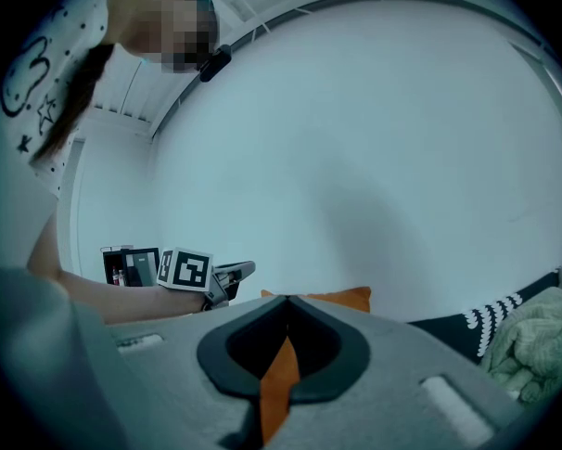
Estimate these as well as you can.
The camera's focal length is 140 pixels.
The distance from the camera to the point at [220, 217] is 696 mm.
Of the point at [208, 183] and the point at [367, 285], the camera is farther from the point at [208, 183].
The direct distance between the point at [166, 214] and the point at [208, 183] works out to 718 mm.
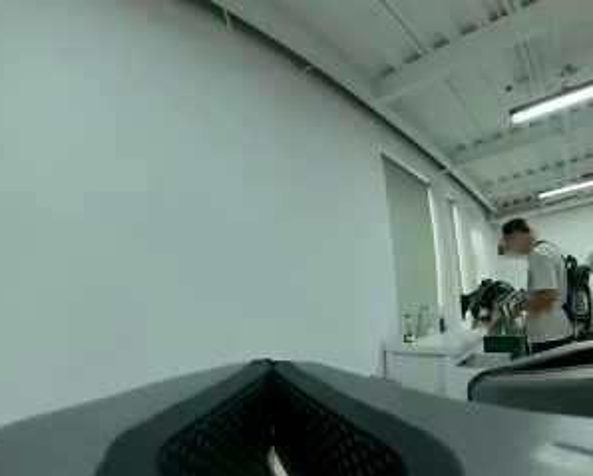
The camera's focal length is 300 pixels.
The distance from the camera to the point at [500, 200] is 5189 mm.
Of the point at [506, 122] and the point at [128, 96], the camera is farther from the point at [506, 122].
The direct distance between the point at [339, 158] and the point at [128, 96] works out to 1374 mm.
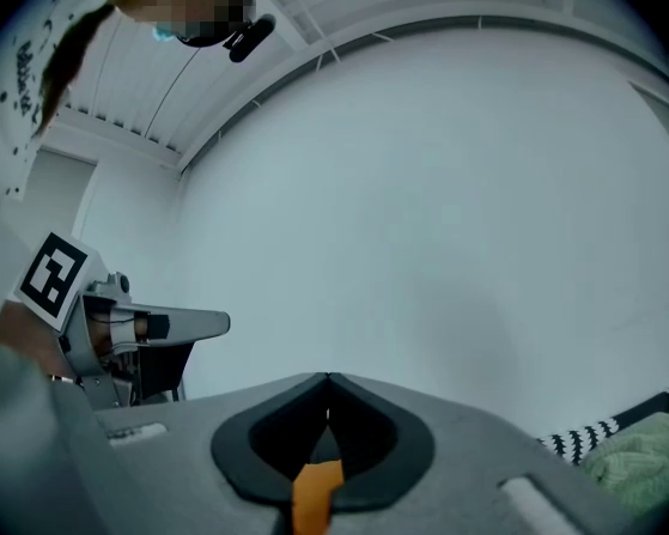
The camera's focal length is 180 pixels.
The distance from the camera to the point at [324, 171] is 686 mm.
Of the point at [205, 329] and the point at [320, 293], the camera is farther from the point at [320, 293].
The direct distance between the point at [205, 329] and the point at [340, 356] works out to 453 mm.
